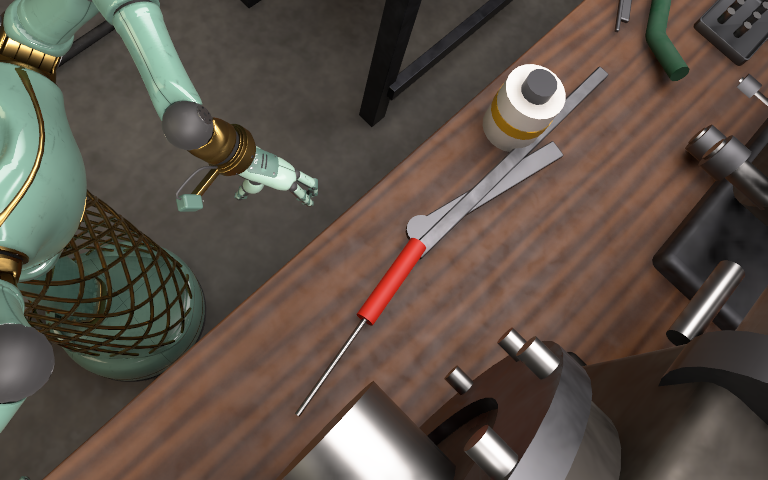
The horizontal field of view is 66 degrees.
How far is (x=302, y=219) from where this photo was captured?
1998 mm

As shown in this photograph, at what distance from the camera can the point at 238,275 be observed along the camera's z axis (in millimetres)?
1905

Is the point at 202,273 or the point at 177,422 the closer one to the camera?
the point at 177,422

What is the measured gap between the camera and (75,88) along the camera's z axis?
201.2 cm

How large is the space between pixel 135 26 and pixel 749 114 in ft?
4.384

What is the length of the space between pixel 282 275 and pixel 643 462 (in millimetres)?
696

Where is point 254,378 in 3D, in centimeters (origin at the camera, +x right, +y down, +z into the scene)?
(-22.4, 23.9, 101.3)

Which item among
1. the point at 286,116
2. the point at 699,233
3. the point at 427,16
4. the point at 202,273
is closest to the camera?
the point at 699,233

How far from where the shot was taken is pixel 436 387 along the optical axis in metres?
1.058

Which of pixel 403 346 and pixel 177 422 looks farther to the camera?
pixel 403 346

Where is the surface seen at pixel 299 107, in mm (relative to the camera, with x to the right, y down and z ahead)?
(-306, -480, 2126)

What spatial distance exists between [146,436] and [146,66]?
61.0 cm

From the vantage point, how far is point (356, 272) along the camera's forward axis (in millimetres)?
1099

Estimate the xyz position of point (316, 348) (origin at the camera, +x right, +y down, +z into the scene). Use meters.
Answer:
(-0.120, 0.193, 1.045)

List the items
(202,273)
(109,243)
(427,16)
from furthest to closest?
(427,16)
(202,273)
(109,243)

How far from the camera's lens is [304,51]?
2201 millimetres

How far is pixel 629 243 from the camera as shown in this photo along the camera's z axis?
1211 mm

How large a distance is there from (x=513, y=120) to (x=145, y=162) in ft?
4.415

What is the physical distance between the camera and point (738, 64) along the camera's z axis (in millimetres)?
1398

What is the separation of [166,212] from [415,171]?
108.0 cm

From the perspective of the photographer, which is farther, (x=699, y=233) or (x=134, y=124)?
(x=134, y=124)

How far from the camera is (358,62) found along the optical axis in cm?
222.4

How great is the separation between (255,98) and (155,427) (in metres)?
1.409
